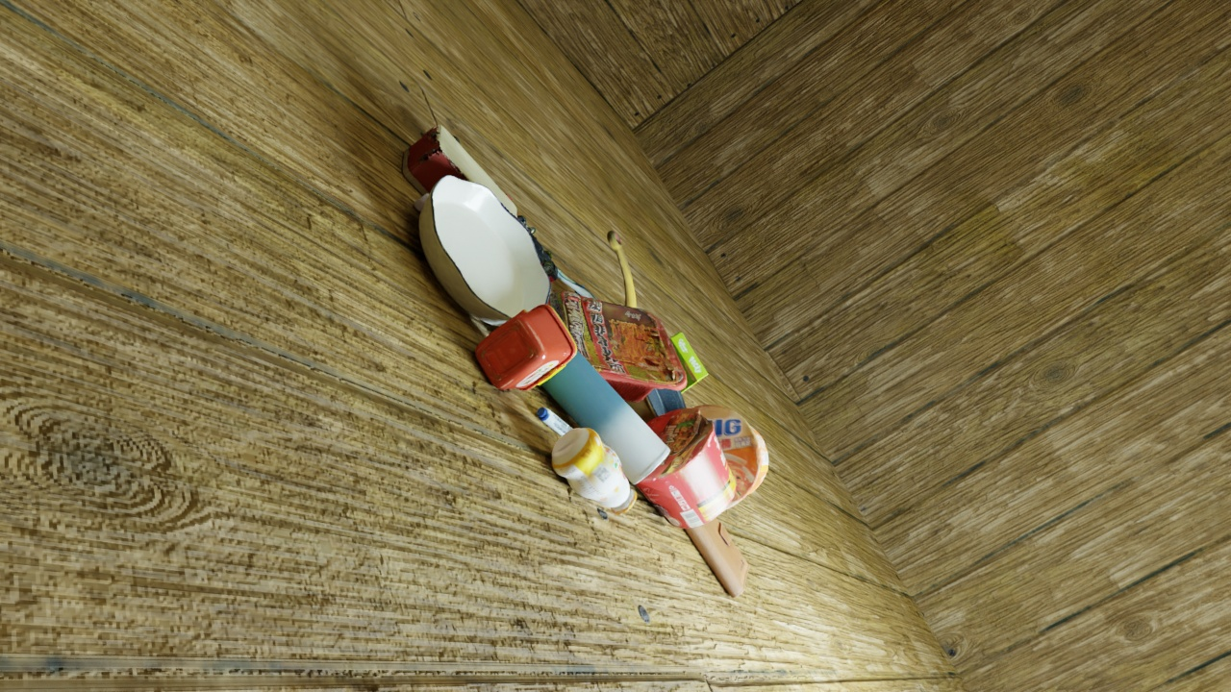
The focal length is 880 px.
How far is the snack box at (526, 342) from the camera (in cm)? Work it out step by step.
Edges: (485, 377), (565, 325)
True size across the line of sight ~ 10.7 cm
Size in the image = sqrt((565 - 485)**2 + (377 - 325)**2) = 95 px
Distance from the camera = focal length * true size / size in the image = 880 * 10.7 / 95 = 99.1 cm
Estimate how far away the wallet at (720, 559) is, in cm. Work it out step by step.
Edges: (696, 527), (742, 593)
True size across the line of sight ~ 11.6 cm
Size in the image = sqrt((742 - 696)**2 + (593 - 527)**2) = 80 px
Distance from the camera = focal length * true size / size in the image = 880 * 11.6 / 80 = 127.6 cm
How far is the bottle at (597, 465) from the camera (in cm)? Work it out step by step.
Edges: (560, 436), (629, 506)
True size across the line of sight ~ 11.0 cm
Size in the image = sqrt((629 - 560)**2 + (506 - 436)**2) = 98 px
Distance from the camera = focal length * true size / size in the image = 880 * 11.0 / 98 = 98.8 cm
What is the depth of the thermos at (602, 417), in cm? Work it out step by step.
Edges: (561, 369), (654, 469)
True size across the line of sight ~ 16.8 cm
Size in the image = sqrt((654 - 561)**2 + (469 - 369)**2) = 137 px
Distance from the camera = focal length * true size / size in the image = 880 * 16.8 / 137 = 107.9 cm
